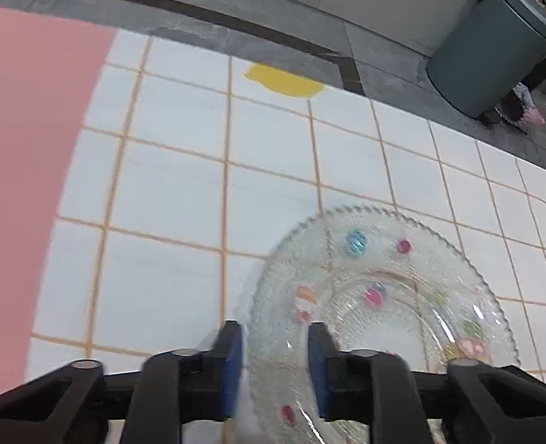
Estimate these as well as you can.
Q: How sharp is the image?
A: The image is somewhat soft and low in detail, though the main shapes are clear.
Q: How far back from the lens is the tablecloth at (179, 197)?
A: Roughly 19.2 cm.
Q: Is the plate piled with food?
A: No, it isn't.
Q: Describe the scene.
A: A clear plate with a textured rim and small colored spots lies on a white cloth with tan grid lines, a pink area at the left and a yellow patch near the top edge. Dark gripper fingers reach in from the bottom of the view. A grey surface and part of a dark grey-green object are visible at the top.
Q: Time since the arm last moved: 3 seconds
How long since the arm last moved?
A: The arm last moved 3 seconds ago.
